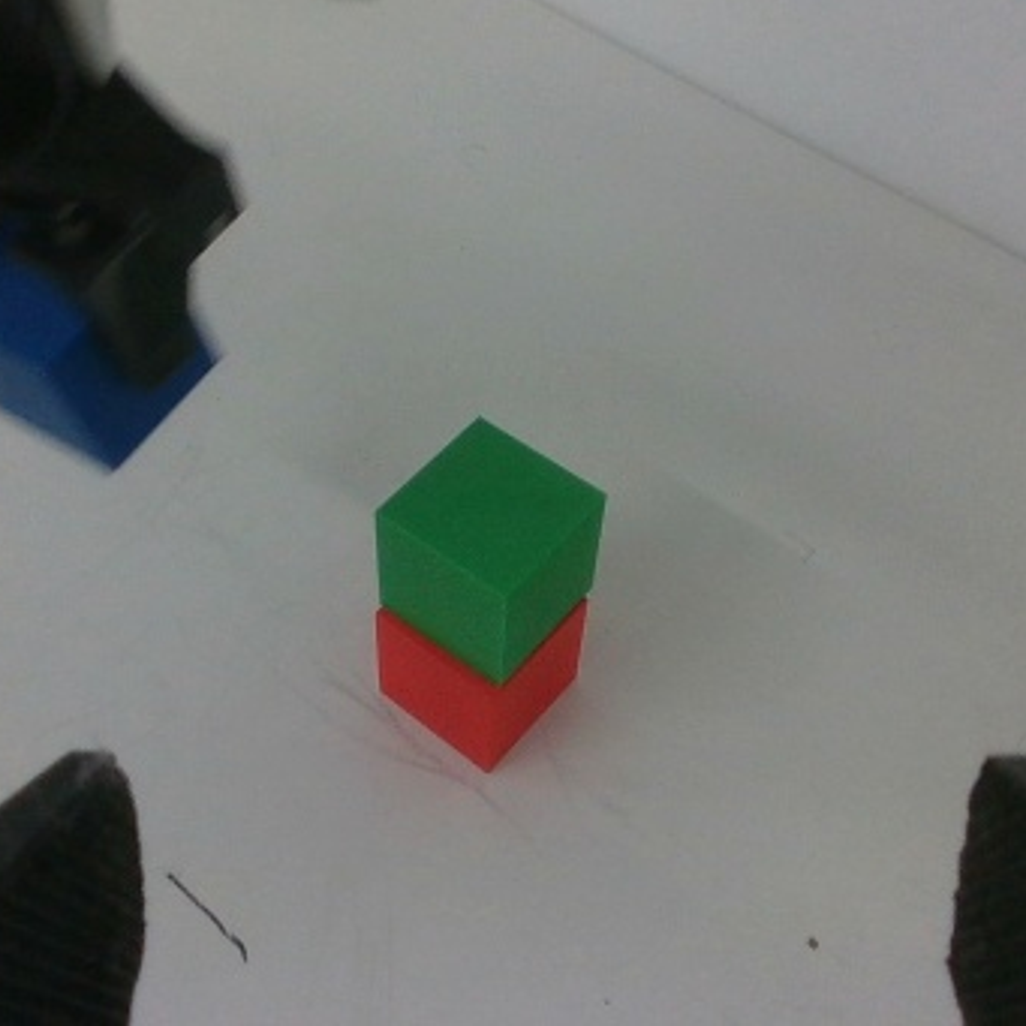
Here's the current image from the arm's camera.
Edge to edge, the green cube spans 67 mm.
